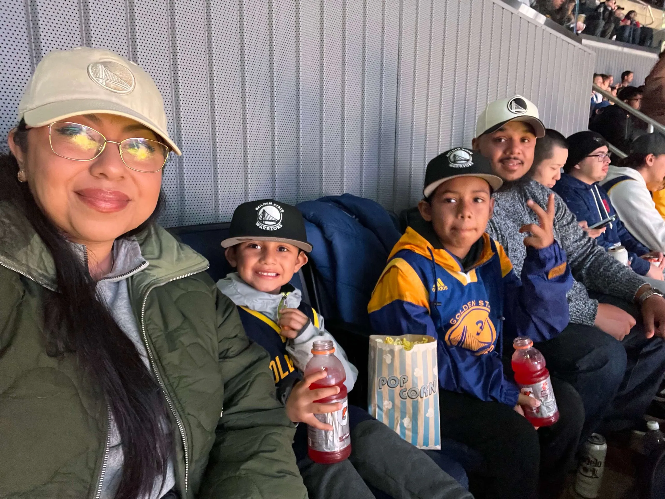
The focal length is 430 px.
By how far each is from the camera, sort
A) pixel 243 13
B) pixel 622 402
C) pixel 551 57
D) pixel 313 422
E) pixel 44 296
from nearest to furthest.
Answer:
pixel 44 296 → pixel 313 422 → pixel 243 13 → pixel 622 402 → pixel 551 57

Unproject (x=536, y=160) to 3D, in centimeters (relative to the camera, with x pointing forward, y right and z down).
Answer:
(261, 123, -54)

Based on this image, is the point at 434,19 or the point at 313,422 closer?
the point at 313,422

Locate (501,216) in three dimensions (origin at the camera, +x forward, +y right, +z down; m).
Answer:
(2.19, 0.86, -0.17)

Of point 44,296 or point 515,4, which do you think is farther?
point 515,4

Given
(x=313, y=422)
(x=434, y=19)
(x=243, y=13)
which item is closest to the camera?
(x=313, y=422)

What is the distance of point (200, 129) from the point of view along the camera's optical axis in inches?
71.9

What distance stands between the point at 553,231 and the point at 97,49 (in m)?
2.37

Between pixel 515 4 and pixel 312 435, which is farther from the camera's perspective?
pixel 515 4

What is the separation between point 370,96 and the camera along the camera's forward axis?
2.68m

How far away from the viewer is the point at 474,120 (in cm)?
364

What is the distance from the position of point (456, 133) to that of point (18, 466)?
11.2ft

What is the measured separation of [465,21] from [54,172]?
3337 mm

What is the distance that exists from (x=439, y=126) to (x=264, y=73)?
1.69 metres

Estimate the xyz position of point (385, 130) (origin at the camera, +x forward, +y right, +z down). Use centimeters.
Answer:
(282, 35, -78)

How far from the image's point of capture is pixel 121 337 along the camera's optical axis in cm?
90

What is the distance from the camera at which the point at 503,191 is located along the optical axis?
2312 mm

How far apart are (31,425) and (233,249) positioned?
89cm

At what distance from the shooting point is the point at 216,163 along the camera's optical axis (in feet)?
6.27

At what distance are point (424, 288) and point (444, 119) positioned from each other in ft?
7.00

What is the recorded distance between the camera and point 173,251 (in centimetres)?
110

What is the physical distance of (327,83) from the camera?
2398mm

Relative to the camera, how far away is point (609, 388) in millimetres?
1987
